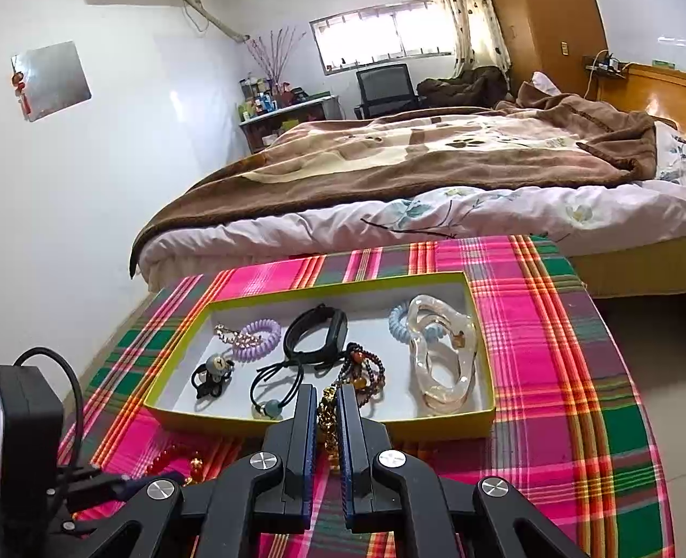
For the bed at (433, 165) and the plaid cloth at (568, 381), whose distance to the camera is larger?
bed
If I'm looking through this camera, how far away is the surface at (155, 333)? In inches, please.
15.6
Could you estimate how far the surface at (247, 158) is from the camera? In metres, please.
1.146
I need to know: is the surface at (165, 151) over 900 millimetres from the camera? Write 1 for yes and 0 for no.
1
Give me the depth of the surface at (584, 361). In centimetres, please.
21.1
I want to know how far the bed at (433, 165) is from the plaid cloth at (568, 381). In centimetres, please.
76.2
